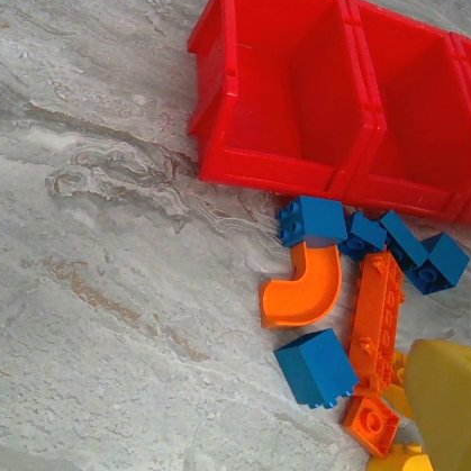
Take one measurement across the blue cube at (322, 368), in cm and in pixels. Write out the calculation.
Real span ≈ 4.4 cm
Edges: (288, 386), (347, 356)
Apparent span = √((347 - 288)² + (386 - 356)²) = 66 px
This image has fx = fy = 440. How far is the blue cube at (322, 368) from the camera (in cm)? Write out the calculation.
Depth = focal length × real span / apparent span = 440 × 4.4 / 66 = 29.3 cm
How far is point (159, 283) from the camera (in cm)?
30.3
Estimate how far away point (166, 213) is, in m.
0.327
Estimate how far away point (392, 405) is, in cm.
32.0
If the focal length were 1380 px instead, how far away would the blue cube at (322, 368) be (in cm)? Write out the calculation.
Depth = focal length × real span / apparent span = 1380 × 4.4 / 66 = 92.0 cm
